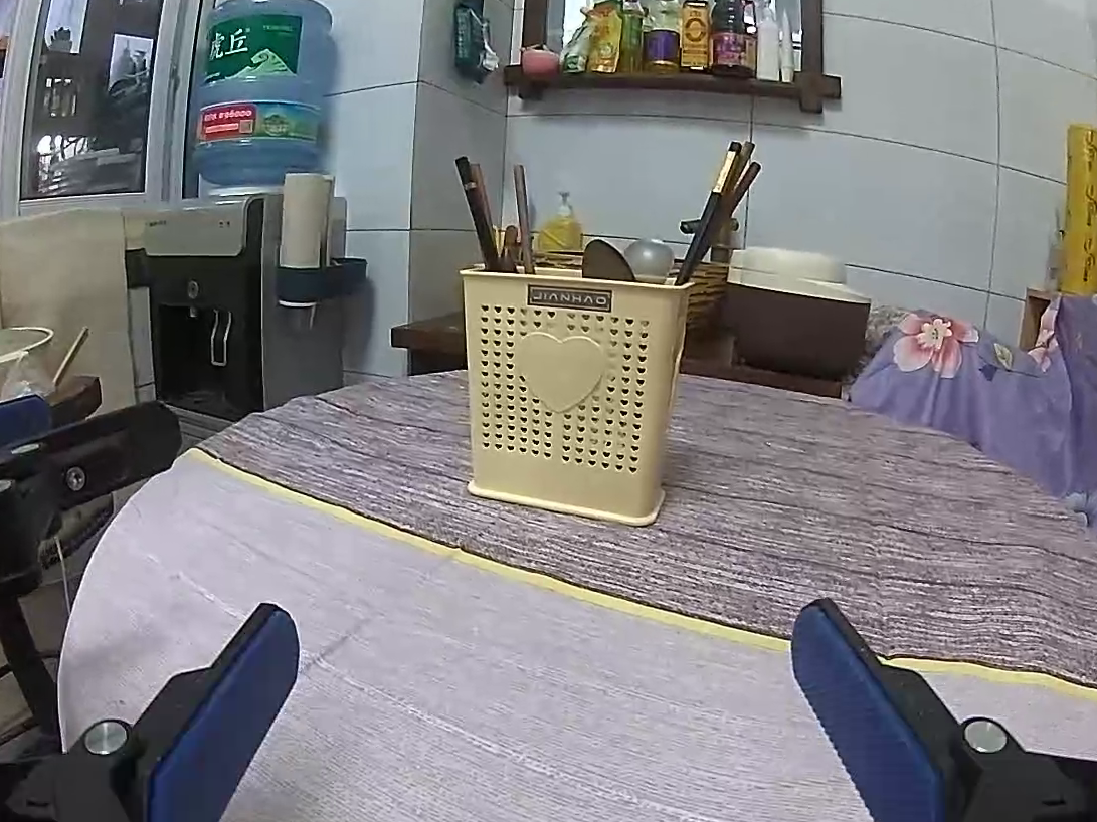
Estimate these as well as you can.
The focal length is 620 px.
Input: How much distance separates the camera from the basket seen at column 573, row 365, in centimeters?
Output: It's roughly 37.8 cm from the lens.
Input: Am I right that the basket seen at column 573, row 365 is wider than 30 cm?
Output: no
